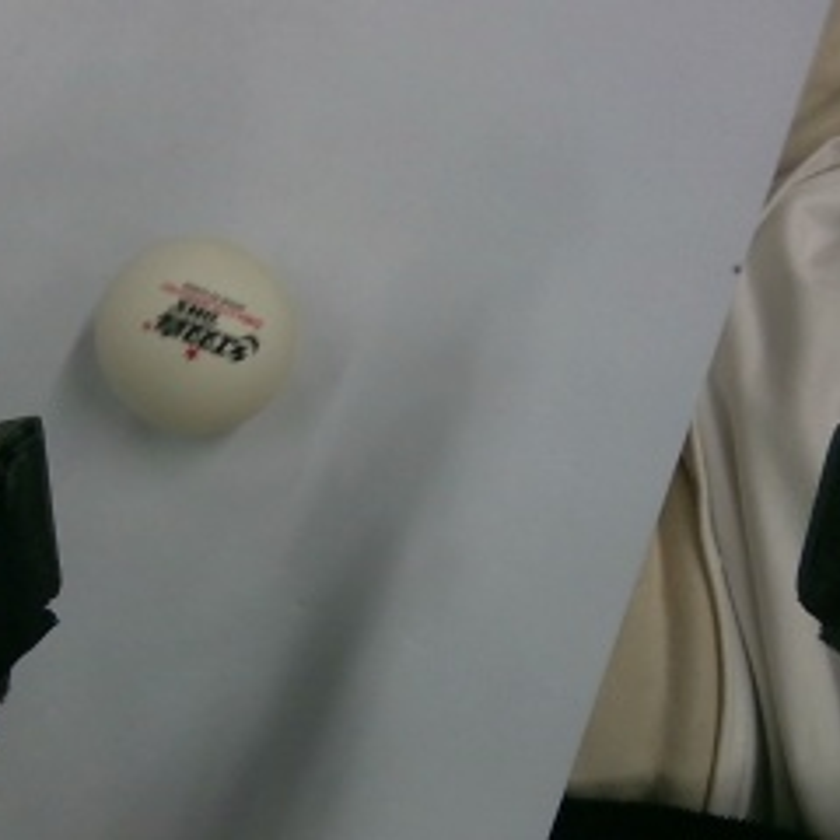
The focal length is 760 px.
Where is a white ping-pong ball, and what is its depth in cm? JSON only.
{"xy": [194, 320], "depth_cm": 13.9}
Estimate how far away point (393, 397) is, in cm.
18.3
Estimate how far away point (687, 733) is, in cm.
25.0
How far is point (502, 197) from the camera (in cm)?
19.3
